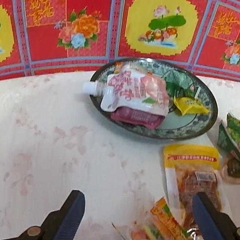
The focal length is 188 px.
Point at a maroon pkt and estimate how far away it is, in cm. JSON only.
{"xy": [137, 117], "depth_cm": 19.8}
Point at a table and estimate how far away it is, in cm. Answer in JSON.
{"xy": [22, 150], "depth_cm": 17.7}
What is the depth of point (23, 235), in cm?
6.7
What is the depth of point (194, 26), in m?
0.255
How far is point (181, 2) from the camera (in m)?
0.218
